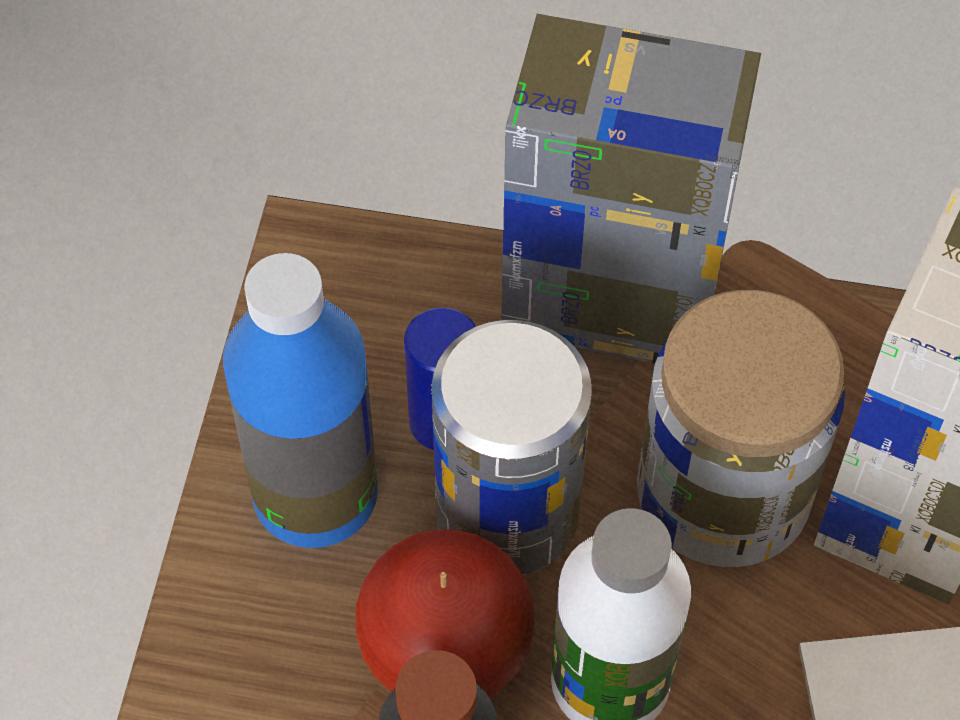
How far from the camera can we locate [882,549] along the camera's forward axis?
2.869ft

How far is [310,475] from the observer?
841mm

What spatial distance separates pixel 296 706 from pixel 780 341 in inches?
10.43

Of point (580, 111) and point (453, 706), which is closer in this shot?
point (453, 706)

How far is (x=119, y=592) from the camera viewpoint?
6.077 feet

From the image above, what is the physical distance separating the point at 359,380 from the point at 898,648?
27.1 cm

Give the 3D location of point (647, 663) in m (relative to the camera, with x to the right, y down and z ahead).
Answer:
(0.067, 0.122, 0.788)

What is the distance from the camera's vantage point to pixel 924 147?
212.1cm

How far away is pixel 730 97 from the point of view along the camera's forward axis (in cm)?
82.5

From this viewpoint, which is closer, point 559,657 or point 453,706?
point 453,706

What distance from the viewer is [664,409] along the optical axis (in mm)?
822

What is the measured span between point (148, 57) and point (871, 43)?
80.7 centimetres

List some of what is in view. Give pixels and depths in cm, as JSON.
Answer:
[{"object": "box", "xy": [619, 181], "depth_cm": 83.3}, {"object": "jar", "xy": [740, 426], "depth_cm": 79.8}]

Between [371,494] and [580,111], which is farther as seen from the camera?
[371,494]

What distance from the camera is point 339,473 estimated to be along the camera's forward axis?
85.0 cm

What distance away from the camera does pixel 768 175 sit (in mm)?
2102

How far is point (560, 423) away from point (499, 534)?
0.08 meters

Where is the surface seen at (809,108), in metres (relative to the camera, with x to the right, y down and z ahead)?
(0.361, -0.275, 2.148)
